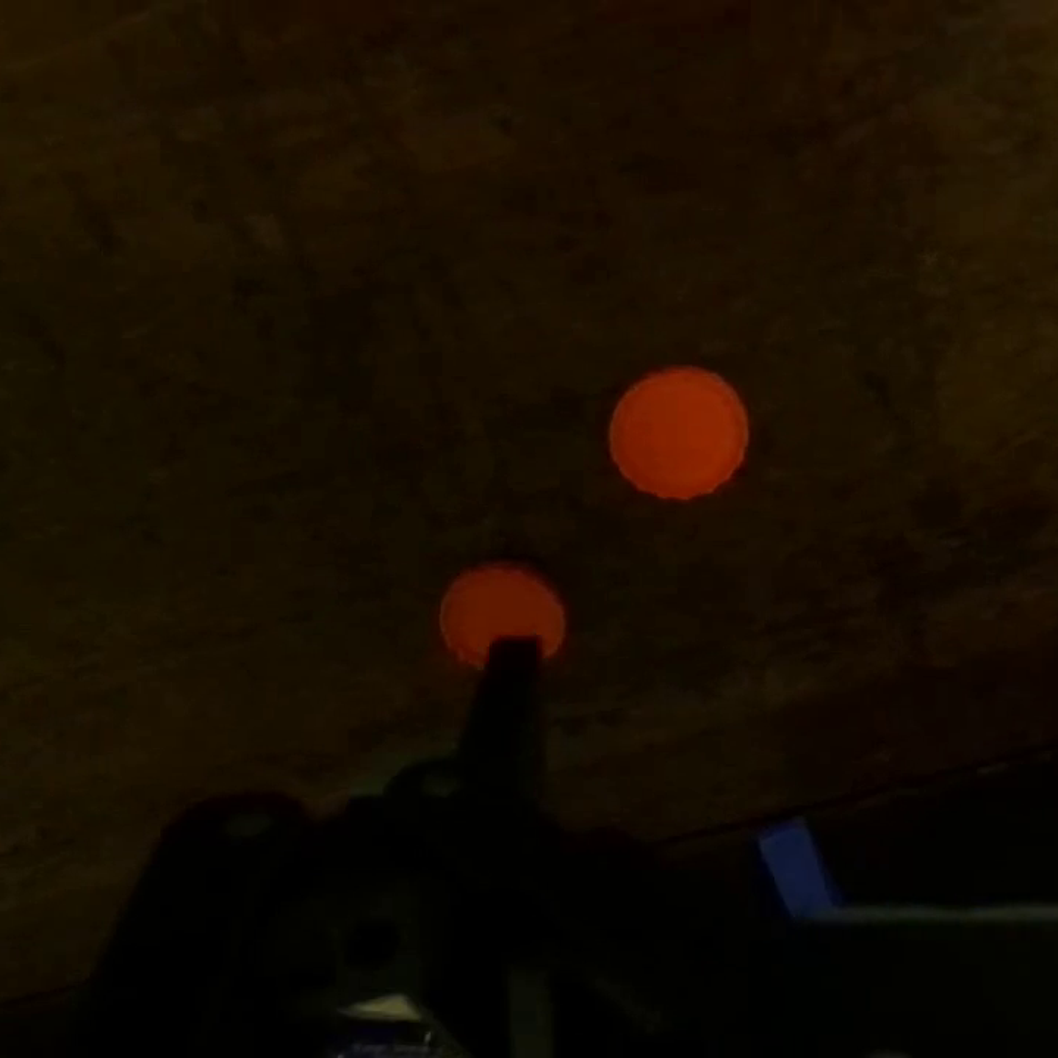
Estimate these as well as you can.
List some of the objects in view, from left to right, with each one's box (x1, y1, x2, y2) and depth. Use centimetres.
1. orange bottle cap: [608, 366, 749, 500]; 24.3 cm
2. blue plastic object: [757, 818, 841, 918]; 31.4 cm

